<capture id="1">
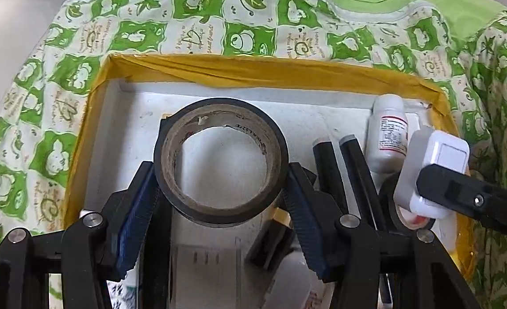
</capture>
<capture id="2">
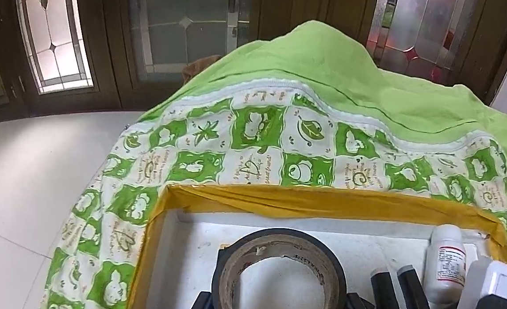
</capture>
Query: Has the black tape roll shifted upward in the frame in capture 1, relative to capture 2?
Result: yes
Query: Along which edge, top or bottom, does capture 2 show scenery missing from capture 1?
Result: top
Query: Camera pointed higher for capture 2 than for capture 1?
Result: yes
